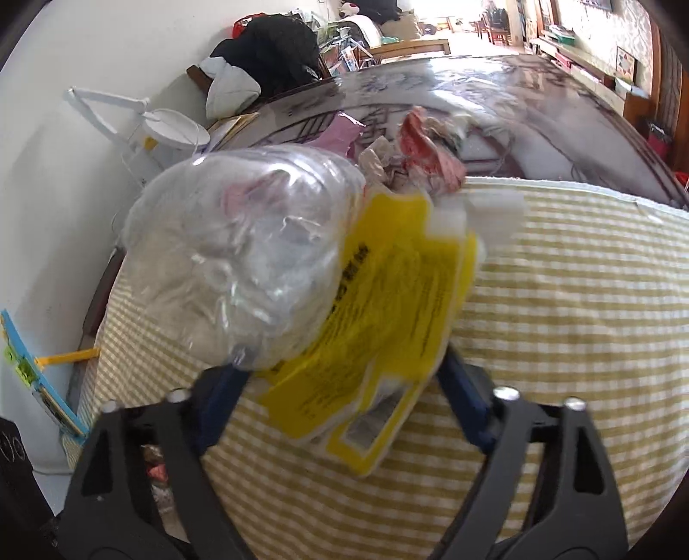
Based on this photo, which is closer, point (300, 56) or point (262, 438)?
point (262, 438)

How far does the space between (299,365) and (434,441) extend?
72mm

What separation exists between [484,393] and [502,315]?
6.4 centimetres

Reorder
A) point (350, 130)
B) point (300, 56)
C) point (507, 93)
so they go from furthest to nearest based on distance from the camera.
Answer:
point (300, 56) → point (507, 93) → point (350, 130)

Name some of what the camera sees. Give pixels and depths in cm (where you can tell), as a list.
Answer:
- white desk lamp (168, 125): 38.3 cm
- clear plastic bag (241, 253)

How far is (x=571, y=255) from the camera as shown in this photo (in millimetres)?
117

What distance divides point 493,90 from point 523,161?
0.576 feet

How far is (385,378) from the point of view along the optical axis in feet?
0.317

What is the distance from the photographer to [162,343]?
196 mm

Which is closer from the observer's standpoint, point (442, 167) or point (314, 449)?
point (314, 449)

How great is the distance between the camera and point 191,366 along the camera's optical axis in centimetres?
17.1

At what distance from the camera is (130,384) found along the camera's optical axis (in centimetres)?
18.3

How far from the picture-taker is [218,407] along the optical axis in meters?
0.073

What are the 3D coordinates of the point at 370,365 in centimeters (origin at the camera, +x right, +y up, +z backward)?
(1.0, -3.6, -9.8)

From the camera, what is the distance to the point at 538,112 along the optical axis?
20.0 centimetres

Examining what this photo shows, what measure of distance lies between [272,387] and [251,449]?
66 mm

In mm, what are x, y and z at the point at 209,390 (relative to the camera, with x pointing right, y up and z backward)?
(-44, -39, -72)

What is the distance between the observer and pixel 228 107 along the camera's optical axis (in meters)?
0.529
